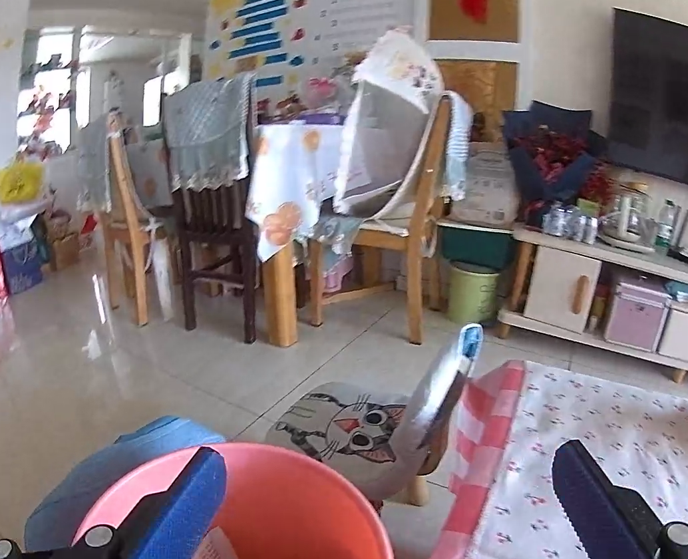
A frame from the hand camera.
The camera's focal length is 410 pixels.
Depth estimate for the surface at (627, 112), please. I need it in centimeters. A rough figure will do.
about 123 centimeters

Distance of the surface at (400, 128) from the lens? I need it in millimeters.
about 1364 millimeters

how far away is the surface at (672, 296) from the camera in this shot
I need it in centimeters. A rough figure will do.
about 113 centimeters

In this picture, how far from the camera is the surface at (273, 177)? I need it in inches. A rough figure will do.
about 49 inches

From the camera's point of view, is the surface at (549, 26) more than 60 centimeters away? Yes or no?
yes

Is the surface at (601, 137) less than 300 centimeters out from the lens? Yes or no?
yes

